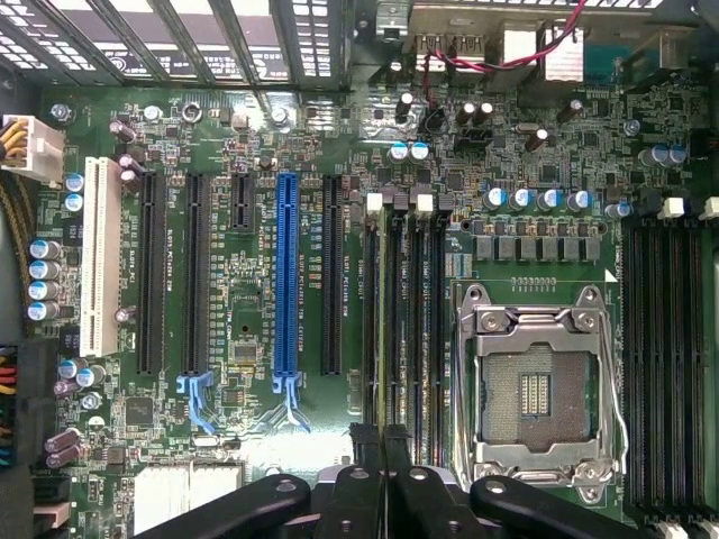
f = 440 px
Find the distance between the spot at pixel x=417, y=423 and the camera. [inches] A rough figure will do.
8 inches
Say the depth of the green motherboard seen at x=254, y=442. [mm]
201 millimeters
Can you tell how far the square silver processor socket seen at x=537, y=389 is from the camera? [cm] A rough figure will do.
21 centimeters
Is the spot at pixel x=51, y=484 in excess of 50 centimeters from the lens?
nope
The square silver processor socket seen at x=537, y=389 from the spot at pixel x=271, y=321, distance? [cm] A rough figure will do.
13 centimeters
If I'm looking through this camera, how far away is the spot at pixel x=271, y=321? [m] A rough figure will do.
0.20 meters
